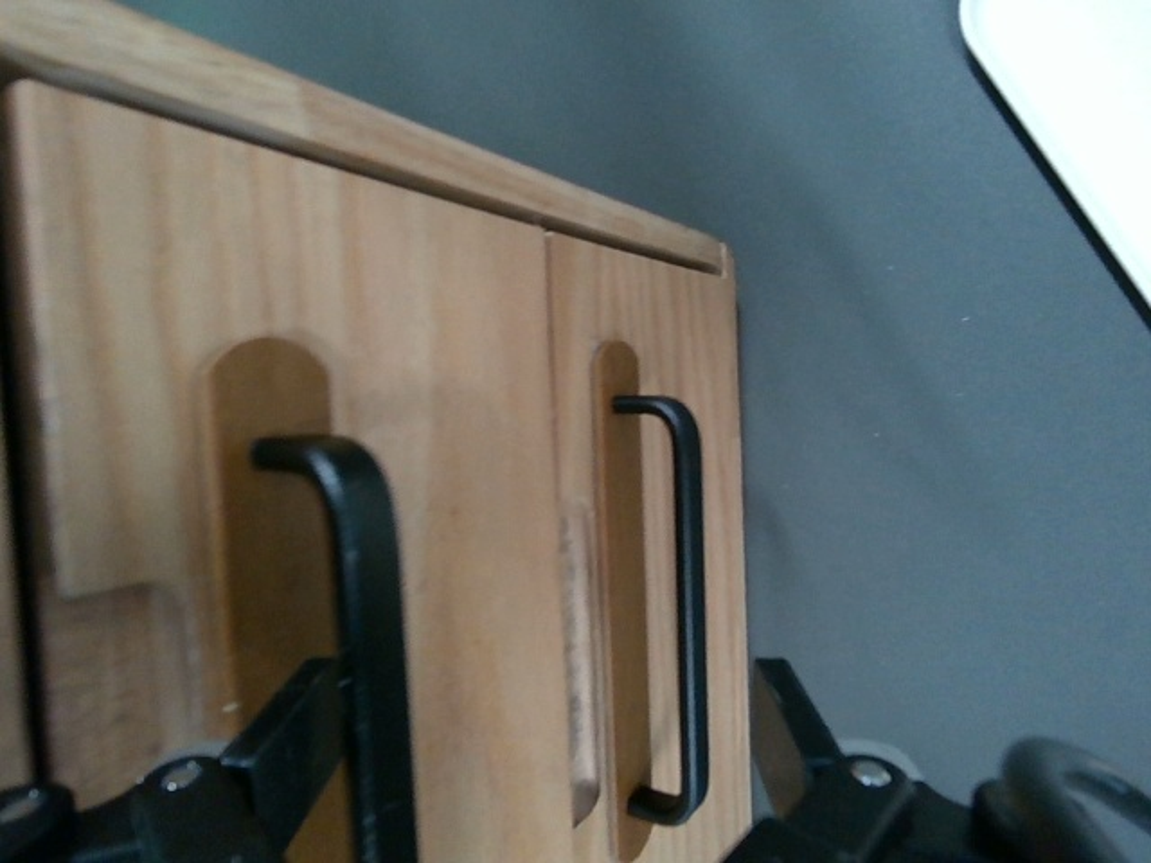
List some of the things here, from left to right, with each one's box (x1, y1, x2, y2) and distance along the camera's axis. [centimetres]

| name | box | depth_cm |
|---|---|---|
| wooden cabinet | [0, 0, 750, 863] | 13.5 |
| white tray | [960, 0, 1151, 302] | 28.2 |

